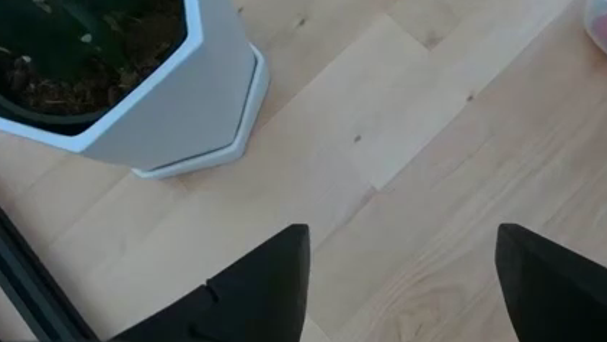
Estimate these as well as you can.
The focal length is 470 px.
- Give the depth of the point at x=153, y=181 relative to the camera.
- 358 mm.
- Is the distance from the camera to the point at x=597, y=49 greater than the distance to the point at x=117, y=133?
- Yes.
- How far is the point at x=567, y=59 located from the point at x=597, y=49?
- 23 mm.
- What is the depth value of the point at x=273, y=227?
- 332 mm.
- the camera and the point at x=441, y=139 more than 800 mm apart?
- No.
